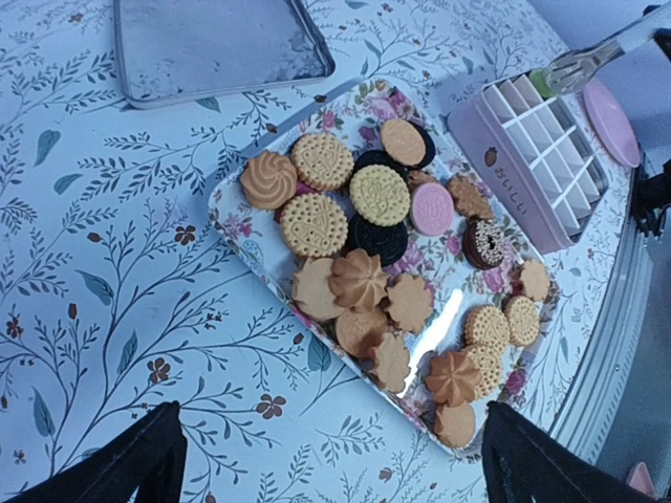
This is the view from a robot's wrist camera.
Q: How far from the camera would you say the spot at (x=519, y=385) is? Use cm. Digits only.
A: 27.5
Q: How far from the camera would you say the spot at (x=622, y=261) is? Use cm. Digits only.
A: 43.2
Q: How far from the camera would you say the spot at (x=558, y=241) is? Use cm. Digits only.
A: 29.6
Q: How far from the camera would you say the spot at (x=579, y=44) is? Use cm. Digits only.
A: 58.4
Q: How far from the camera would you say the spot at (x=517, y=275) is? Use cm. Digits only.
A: 31.9
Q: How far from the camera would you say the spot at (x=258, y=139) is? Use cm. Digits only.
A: 26.1
